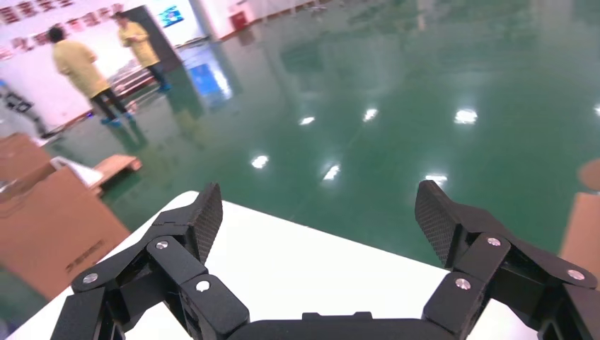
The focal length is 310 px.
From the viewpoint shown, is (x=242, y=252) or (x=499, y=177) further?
(x=499, y=177)

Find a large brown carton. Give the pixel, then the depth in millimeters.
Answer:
(49, 220), 1354 millimeters

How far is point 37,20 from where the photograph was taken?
491.3 cm

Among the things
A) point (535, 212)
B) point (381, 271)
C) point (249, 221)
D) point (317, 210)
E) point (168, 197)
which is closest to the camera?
point (381, 271)

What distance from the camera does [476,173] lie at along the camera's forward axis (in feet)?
5.275

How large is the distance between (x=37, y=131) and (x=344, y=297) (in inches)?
260.43

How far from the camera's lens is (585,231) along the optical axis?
32.6cm

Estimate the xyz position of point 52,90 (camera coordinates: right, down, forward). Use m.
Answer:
(-4.259, -1.421, 5.219)

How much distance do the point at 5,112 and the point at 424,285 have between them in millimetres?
6712

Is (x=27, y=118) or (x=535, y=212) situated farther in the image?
(x=27, y=118)

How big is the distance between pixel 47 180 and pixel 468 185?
1979 millimetres

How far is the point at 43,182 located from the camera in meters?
1.322

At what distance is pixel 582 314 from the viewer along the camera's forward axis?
0.075m

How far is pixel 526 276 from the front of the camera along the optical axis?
92 millimetres

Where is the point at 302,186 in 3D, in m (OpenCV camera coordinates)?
(0.003, 0.086, 2.041)

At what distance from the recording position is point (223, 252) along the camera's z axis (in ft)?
2.185

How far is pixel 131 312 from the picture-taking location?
95mm

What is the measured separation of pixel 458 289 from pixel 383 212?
1.612 m
